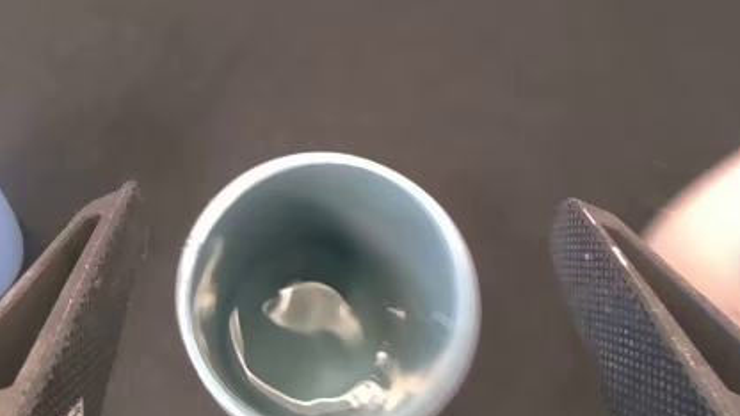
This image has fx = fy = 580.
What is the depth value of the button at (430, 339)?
This image doesn't seem to have a button in it.

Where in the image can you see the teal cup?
(328, 324)

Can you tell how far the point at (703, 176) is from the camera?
Around 0.293 m

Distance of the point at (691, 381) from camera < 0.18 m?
Yes

